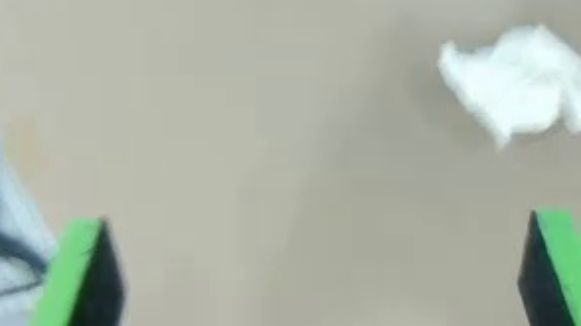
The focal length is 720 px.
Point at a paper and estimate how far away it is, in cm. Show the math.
Pixel: (522, 83)
Opposite edges: (511, 31), (531, 134)
Size in the image = √((531 - 511)² + (134 - 31)²) = 105 px
True size ≈ 5.9 cm
Depth = focal length · true size / size in the image = 720 · 5.9 / 105 = 40.5 cm
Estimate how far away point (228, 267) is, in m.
0.473
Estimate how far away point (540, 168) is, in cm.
41.8
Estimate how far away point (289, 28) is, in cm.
44.3
